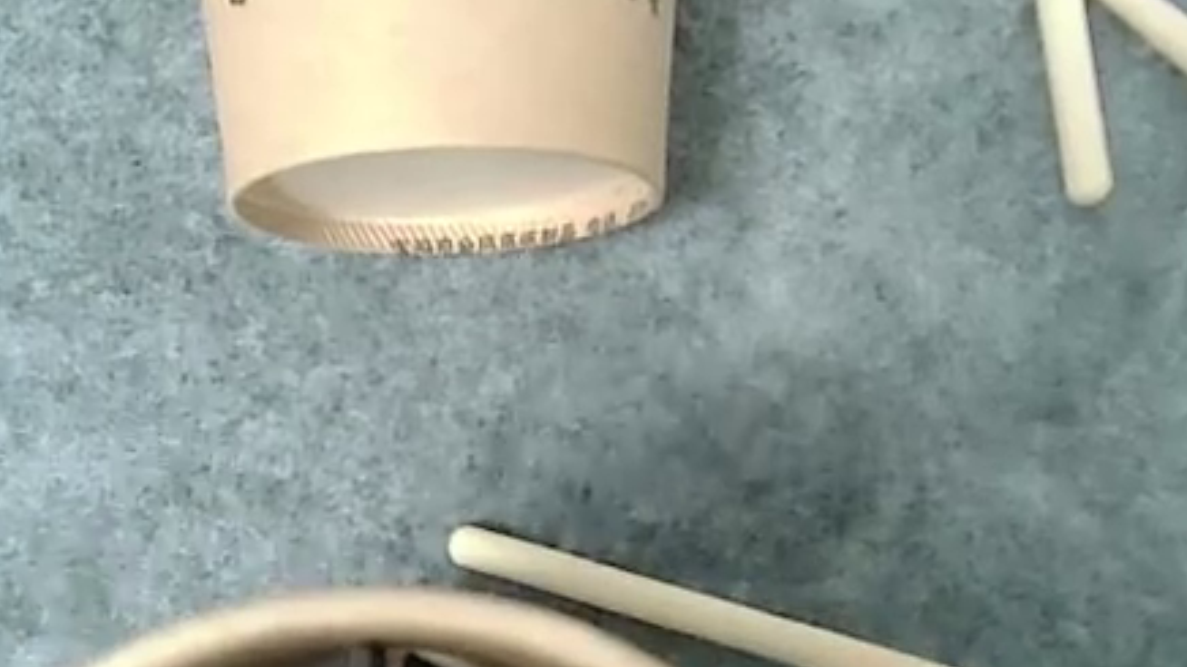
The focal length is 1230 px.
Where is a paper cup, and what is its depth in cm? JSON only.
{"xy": [442, 1], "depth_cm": 11.6}
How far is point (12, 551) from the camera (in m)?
0.17
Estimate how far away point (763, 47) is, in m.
0.16
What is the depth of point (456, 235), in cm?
16.0
